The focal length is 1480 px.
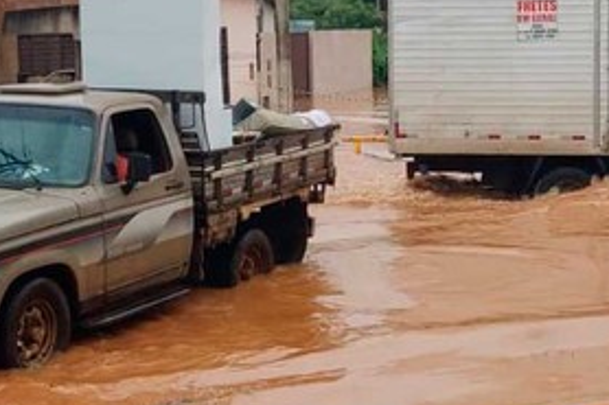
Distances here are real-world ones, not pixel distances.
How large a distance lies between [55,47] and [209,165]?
72.8ft

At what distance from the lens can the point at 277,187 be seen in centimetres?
1258

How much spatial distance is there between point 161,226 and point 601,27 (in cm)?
1060

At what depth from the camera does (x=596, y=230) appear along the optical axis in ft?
54.8

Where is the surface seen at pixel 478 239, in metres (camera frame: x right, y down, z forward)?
(1.89, 0.40, 16.23)

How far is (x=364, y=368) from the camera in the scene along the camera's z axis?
9338 millimetres

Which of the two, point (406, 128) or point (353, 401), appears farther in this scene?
point (406, 128)

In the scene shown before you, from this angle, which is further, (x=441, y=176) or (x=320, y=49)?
(x=320, y=49)

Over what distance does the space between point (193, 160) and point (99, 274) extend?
187 cm

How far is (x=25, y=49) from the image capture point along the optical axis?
33.5 metres

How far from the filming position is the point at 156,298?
10553mm

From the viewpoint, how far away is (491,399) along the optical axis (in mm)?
8328

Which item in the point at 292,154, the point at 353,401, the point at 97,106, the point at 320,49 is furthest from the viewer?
the point at 320,49

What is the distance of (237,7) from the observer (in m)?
38.1

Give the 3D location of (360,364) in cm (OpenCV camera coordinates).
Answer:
(35, 103, 949)

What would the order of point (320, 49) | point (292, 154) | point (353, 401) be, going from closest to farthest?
point (353, 401) → point (292, 154) → point (320, 49)

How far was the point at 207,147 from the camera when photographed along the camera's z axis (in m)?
12.0

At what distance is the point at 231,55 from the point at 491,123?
1712 cm

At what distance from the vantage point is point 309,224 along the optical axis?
13750mm

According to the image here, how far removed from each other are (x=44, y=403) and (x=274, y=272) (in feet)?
16.8

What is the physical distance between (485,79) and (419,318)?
9.05m

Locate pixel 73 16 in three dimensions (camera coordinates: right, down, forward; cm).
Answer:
(-501, -403, 3190)

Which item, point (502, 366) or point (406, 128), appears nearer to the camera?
point (502, 366)
